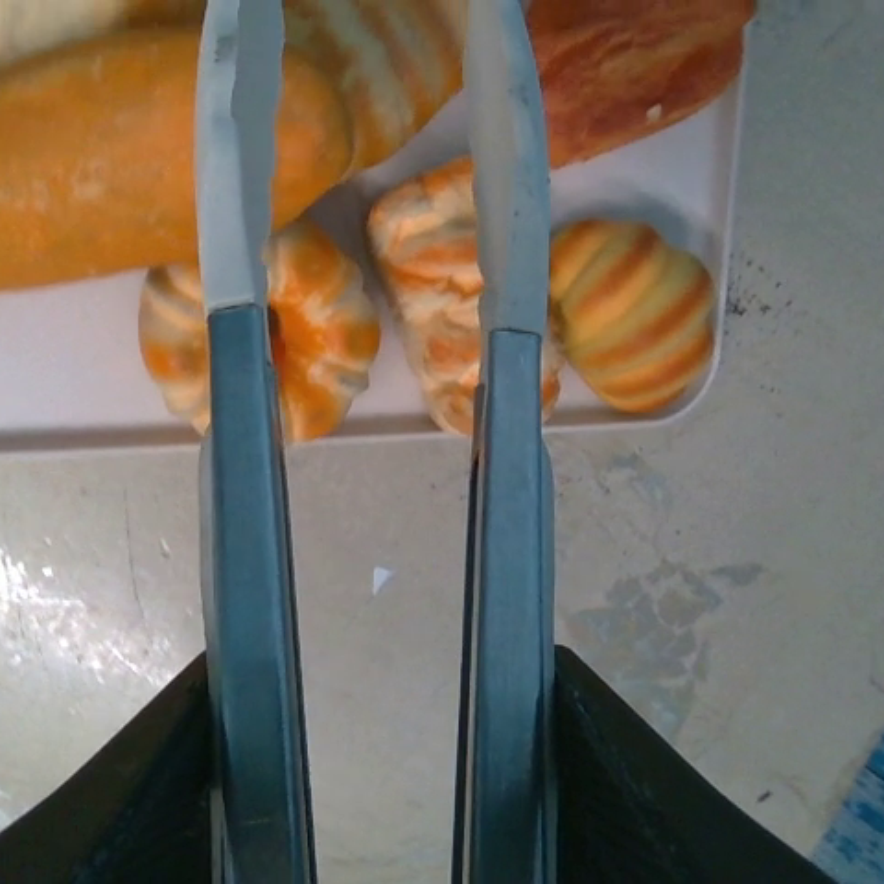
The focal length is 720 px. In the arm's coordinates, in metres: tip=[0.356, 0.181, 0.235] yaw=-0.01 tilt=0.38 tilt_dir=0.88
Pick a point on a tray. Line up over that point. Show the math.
Tray: at (28, 372)
Going straight down, the gripper lands at: (258, 417)
Gap right in the picture ≈ -0.090 m
Gap up in the picture ≈ 0.023 m
Picture right, in the arm's axes = (cos(yaw), sin(yaw)) = (cos(-0.01), sin(-0.01)) = (1.000, -0.010)
Picture up, in the arm's axes = (-sin(yaw), cos(yaw)) = (0.010, 1.000)
Move = gap right · picture right + gap up · picture up = -0.090 · (1.000, -0.010) + 0.023 · (0.010, 1.000) = (-0.090, 0.024) m
Target = tip + move = (0.356, 0.181) + (-0.090, 0.024) = (0.266, 0.205) m
Distance to move = √((-0.090)² + 0.024²) = 0.093 m
Already lined up (within 0.02 m)? 0.093 ≥ 0.02, so no
